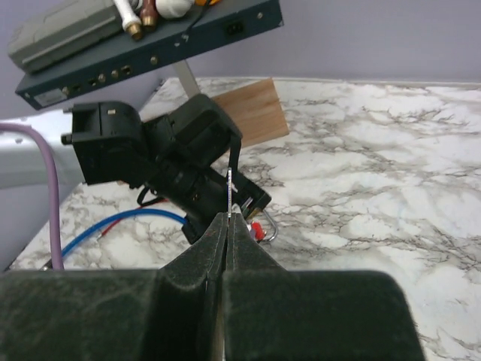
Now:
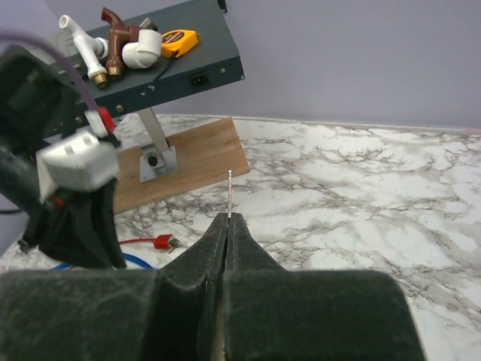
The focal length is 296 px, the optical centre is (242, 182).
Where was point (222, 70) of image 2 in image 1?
[259, 15]
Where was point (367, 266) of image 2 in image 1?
[413, 234]
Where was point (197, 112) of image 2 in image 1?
[237, 74]
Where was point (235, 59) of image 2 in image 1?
[273, 1]
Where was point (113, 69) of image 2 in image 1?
[147, 19]
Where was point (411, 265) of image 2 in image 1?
[466, 235]
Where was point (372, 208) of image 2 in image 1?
[423, 173]
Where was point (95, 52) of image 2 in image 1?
[130, 2]
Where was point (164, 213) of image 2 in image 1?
hidden
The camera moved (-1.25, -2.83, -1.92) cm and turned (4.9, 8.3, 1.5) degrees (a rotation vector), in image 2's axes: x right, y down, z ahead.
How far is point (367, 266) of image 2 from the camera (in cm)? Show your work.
Match in image 1: (413, 234)
Lens distortion: small
With the camera's turn undone = (413, 234) rotated by (-4.9, -8.3, -1.5) degrees = (364, 252)
Shift in y = 252 - 266 = -14 px
Pixels from centre = 252 - 182 = 70 px
Depth = (focal length * move down - pixels from centre * move ahead) / shift = (296 * (-2.83) - 70 * (-1.92)) / (-14) = (-837.68 - (-134.4)) / (-14) = -703.28 / (-14) = 50.2 cm
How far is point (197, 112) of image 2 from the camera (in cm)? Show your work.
Match in image 1: (237, 74)
Lens distortion: small
With the camera's turn undone = (237, 74) rotated by (-4.9, -8.3, -1.5) degrees = (192, 101)
Shift in y = 101 - 112 = -11 px
Pixels from centre = 101 - 182 = -81 px
Depth = (focal length * move down - pixels from centre * move ahead) / shift = (296 * (-2.83) - (-81) * (-1.92)) / (-11) = (-837.68 - 155.52) / (-11) = -993.2 / (-11) = 90.3 cm
